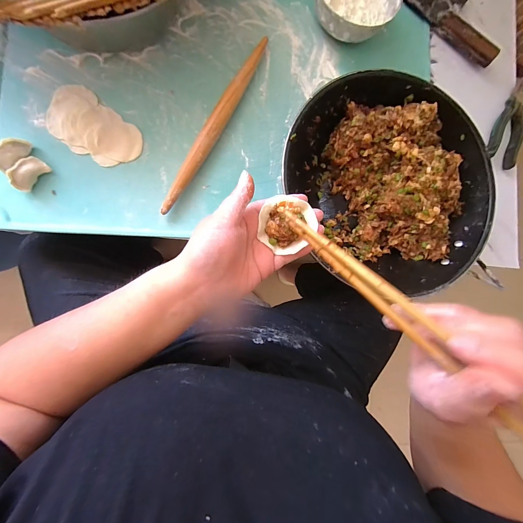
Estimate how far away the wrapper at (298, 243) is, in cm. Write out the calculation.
Endpoints: (257, 224), (319, 224)
Physical size ≈ 6.0 cm
Size in the image = 319 − 257 = 62 px
Focal length ≈ 250 px
Depth = focal length × physical size / size in the image = 250 × 6.0 / 62 = 24.2 cm
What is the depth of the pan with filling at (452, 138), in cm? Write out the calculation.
Endpoints: (309, 100), (481, 252)
Physical size ≈ 35.5 cm
Size in the image = √((481 − 309)² + (252 − 100)²) = 230 px
Depth = focal length × physical size / size in the image = 250 × 35.5 / 230 = 38.6 cm
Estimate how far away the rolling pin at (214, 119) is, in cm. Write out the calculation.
Endpoints: (266, 37), (163, 215)
Physical size ≈ 31.6 cm
Size in the image = √((266 − 163)² + (215 − 37)²) = 206 px
Depth = focal length × physical size / size in the image = 250 × 31.6 / 206 = 38.3 cm
